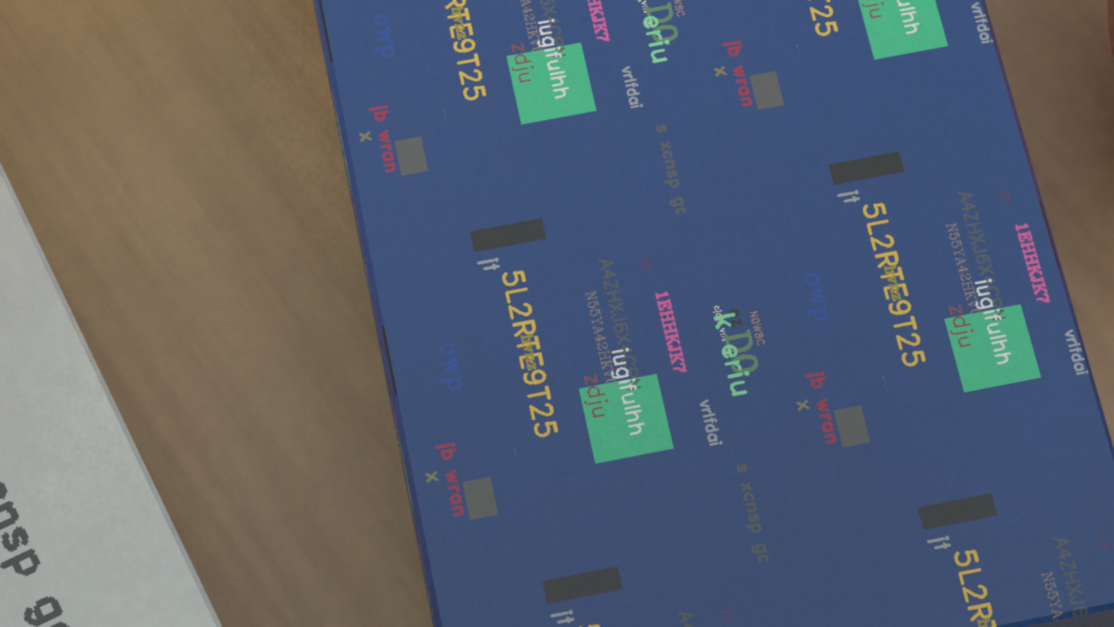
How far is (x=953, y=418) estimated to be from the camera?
420mm

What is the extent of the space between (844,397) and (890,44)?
0.196ft

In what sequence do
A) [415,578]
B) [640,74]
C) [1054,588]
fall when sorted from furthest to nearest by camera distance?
[415,578] → [640,74] → [1054,588]

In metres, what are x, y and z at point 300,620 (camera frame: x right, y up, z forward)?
(-0.044, -0.052, 0.476)

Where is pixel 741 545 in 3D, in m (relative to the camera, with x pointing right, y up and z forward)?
(0.027, -0.034, 0.413)

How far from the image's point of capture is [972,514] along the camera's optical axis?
41.5 centimetres

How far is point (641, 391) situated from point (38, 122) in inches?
5.76

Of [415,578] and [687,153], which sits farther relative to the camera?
[415,578]

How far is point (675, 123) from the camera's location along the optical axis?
0.438 m

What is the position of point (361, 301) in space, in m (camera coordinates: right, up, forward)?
(-0.035, 0.002, 0.497)

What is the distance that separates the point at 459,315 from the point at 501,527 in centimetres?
3.4

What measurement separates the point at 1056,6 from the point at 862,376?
0.411 feet

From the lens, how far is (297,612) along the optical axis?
1.565 ft

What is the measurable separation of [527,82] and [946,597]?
0.104 metres

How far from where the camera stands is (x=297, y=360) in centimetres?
49.3

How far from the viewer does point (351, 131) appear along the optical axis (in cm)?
43.7

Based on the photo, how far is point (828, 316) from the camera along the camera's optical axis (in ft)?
1.398

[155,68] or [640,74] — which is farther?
[155,68]

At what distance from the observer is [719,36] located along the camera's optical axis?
44.3cm

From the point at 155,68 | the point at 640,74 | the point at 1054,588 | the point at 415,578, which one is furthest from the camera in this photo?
the point at 155,68

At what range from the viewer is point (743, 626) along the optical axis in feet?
1.341

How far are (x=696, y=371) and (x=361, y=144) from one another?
6.4cm
